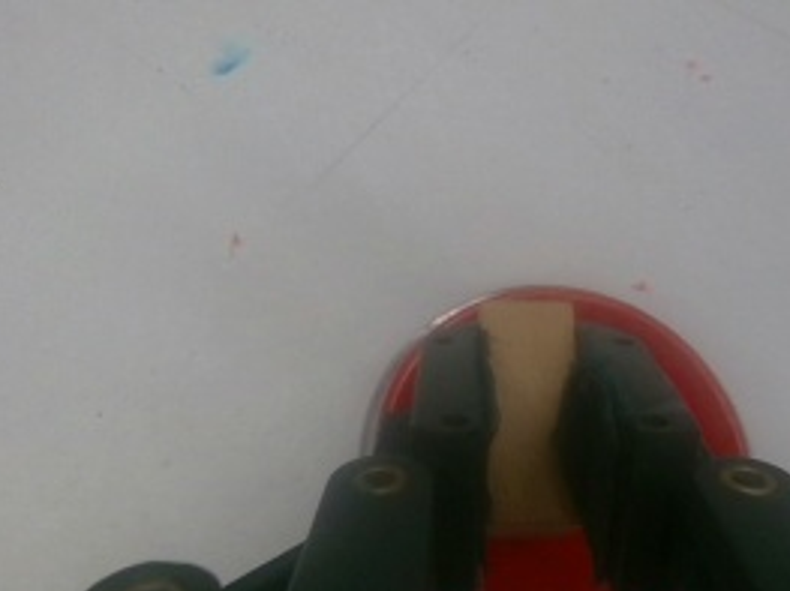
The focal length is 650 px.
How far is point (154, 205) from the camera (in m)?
0.16
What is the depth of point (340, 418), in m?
0.14
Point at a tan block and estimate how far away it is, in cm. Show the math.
Pixel: (530, 406)
Opposite edges: (526, 301), (530, 535)
Apparent span = sqrt((530 - 526)^2 + (535 - 301)^2) = 234 px
True span ≈ 3.6 cm
Depth = focal length * true span / apparent span = 650 * 3.6 / 234 = 10.0 cm
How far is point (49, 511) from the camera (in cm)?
13.2
